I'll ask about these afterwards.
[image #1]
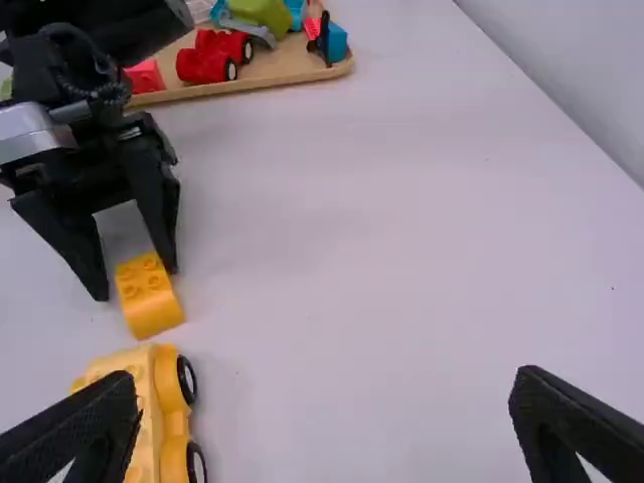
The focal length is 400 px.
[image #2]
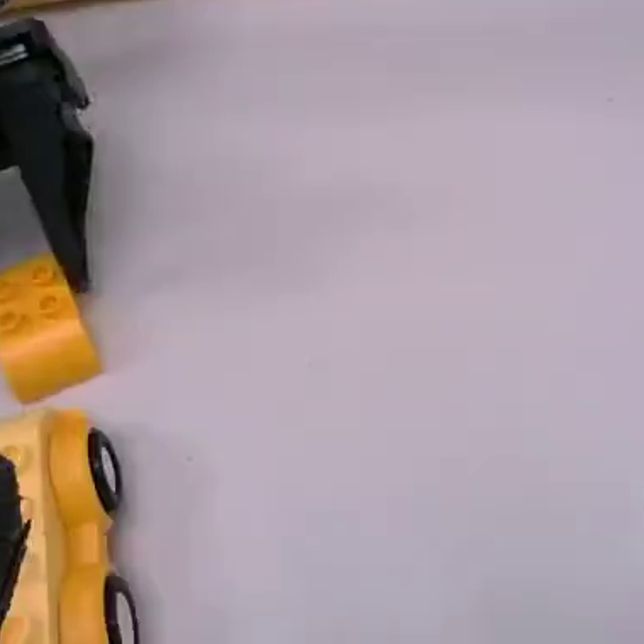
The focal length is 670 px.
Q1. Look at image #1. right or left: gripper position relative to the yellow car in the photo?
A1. right

